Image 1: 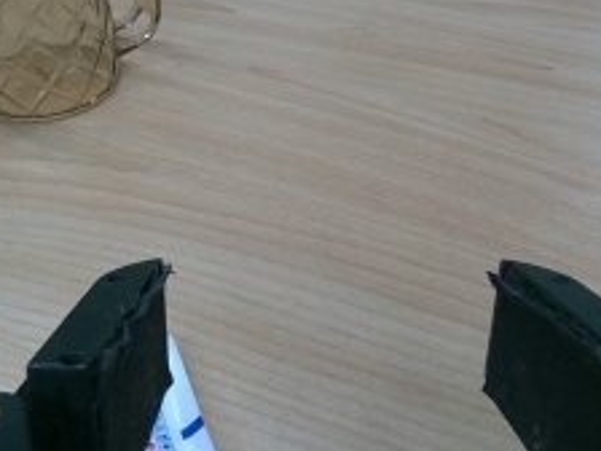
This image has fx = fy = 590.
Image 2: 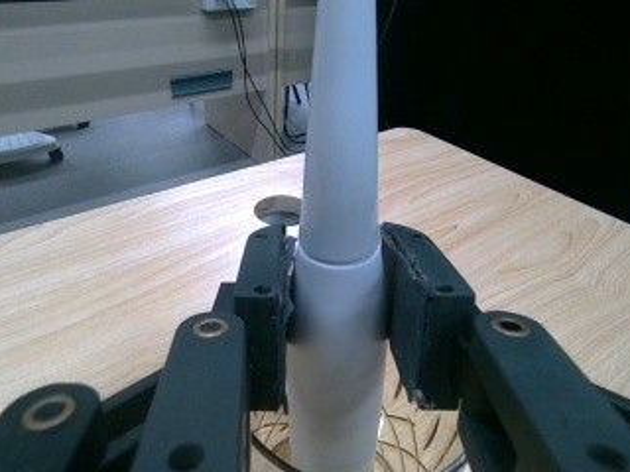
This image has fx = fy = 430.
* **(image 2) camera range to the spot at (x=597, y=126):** 1006 mm
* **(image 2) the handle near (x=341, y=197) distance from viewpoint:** 88 mm
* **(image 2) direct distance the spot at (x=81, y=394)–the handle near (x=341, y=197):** 57 mm
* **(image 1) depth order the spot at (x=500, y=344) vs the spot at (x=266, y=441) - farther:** the spot at (x=266, y=441)
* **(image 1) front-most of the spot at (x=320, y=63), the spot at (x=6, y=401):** the spot at (x=6, y=401)
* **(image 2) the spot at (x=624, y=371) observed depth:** 258 mm
